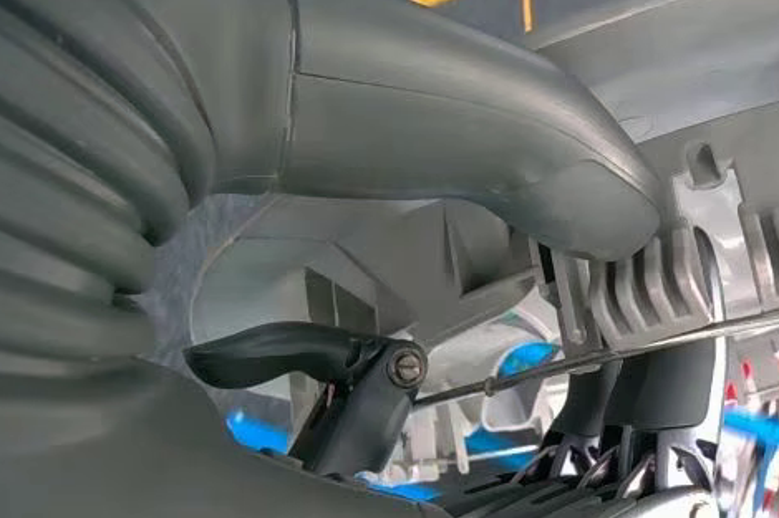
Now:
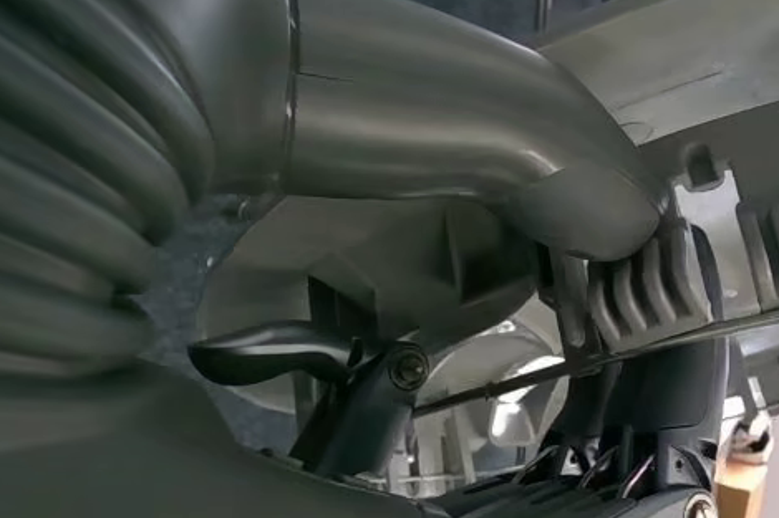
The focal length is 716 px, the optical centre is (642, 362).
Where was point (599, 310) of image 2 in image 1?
moved
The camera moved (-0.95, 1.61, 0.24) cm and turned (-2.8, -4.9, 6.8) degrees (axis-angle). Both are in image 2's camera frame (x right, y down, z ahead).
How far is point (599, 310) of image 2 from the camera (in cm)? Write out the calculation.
In image 1: it moved, so can't triangulate
Depth ≈ 12.1 cm
